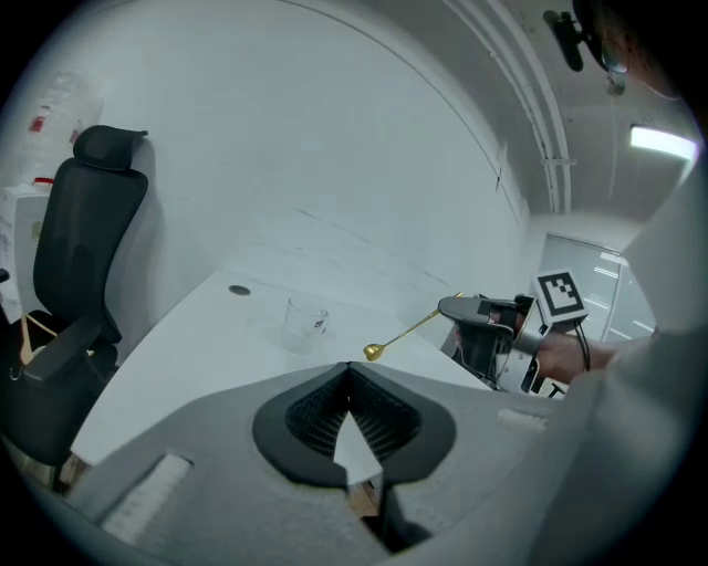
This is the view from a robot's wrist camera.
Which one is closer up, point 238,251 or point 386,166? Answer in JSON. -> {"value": "point 238,251"}
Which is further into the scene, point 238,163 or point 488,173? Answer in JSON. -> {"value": "point 488,173"}
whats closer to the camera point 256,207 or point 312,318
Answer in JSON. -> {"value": "point 312,318"}
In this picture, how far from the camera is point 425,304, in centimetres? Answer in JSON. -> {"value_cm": 102.0}
